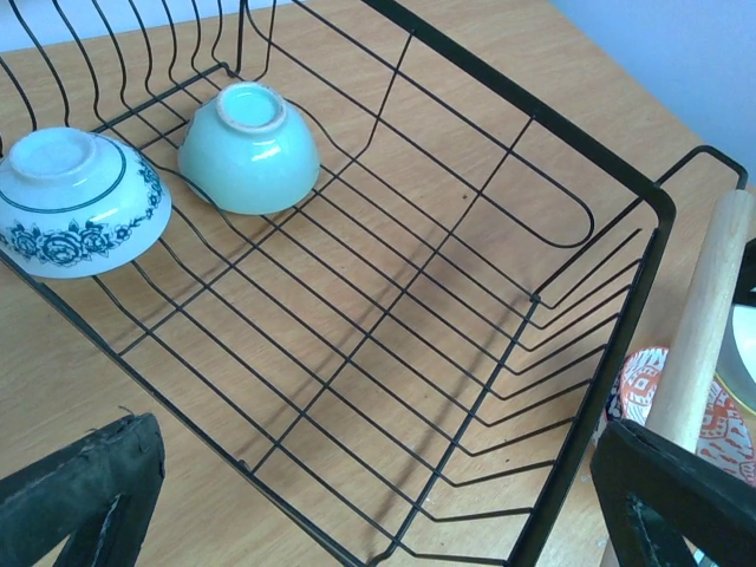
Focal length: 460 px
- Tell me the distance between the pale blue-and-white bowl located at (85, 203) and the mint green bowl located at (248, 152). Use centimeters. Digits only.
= 12
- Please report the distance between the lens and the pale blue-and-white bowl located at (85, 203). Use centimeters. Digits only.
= 29
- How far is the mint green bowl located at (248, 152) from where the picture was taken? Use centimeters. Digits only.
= 35
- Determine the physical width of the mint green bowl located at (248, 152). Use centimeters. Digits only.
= 10
